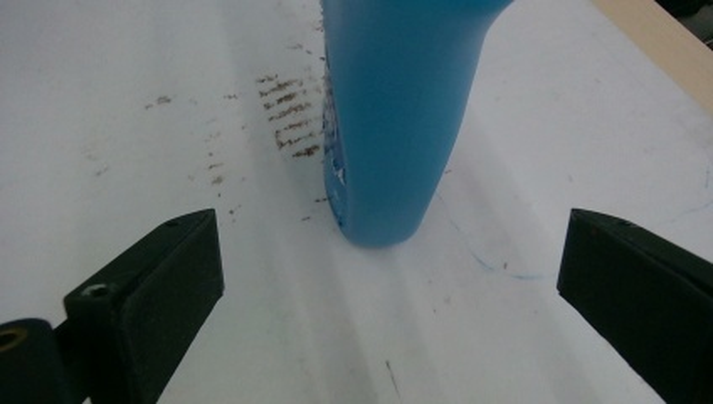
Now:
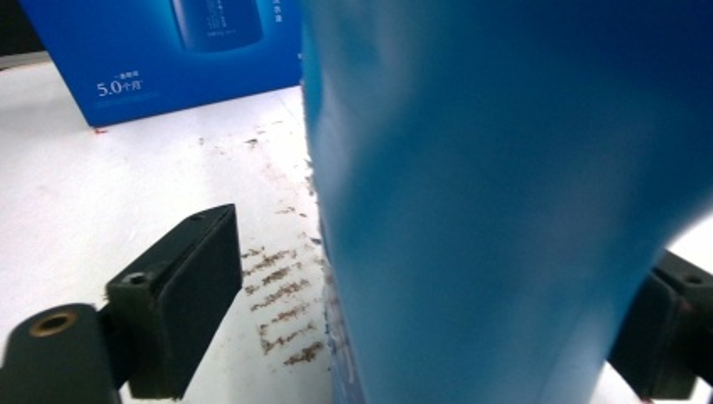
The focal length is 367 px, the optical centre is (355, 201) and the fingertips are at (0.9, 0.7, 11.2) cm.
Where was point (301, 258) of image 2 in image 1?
[306, 86]
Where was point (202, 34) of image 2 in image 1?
out of view
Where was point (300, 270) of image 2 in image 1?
[305, 95]
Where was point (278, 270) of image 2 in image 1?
[288, 93]
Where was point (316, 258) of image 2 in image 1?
[318, 88]
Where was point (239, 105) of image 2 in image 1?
out of view
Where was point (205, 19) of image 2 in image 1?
out of view
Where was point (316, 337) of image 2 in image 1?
[315, 142]
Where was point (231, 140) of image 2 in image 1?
out of view
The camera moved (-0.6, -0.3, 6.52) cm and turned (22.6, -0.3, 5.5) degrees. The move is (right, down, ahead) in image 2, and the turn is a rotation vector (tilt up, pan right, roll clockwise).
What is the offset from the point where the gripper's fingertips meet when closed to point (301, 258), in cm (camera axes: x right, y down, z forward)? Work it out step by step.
Match in image 1: (306, 86)
Lens distortion: small
With the camera's turn undone = (306, 86) rotated by (-22.6, 0.3, -5.5) degrees = (306, 239)
Disparity in y = 239 - 258 = -19 px
Pixels from centre = 239 - 201 = 38 px
Depth = (focal length × move down - pixels from centre × move ahead) / disparity = (367 × (-0.3) - 38 × 6.52) / (-19) = (-110.1 - 247.76) / (-19) = -357.86 / (-19) = 18.8 cm
Right of the camera = (x - centre x) × depth / focal length = (301 - 355) × 18.8 / 367 = -2.8 cm
Down from the camera = (y - centre y) × depth / focal length = (258 - 201) × 18.8 / 367 = 2.9 cm
From the fingertips = (right, down, depth) - fingertips = (-2.8, 2.9, 18.8) - (0.9, 0.7, 11.2) = (-3.7, 2.2, 7.6) cm
Between the fingers? no
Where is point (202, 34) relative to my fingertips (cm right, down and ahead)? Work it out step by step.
Match in image 1: out of view, so can't triangulate
Depth ≈ 29.7 cm
Right of the camera = (x - centre x) × depth / focal length = (202 - 355) × 29.7 / 367 = -12.4 cm
Down from the camera = (y - centre y) × depth / focal length = (34 - 201) × 29.7 / 367 = -13.5 cm
From the fingertips = (right, down, depth) - fingertips = (-12.4, -13.5, 29.7) - (0.9, 0.7, 11.2) = (-13.3, -14.2, 18.5) cm
Between the fingers? no
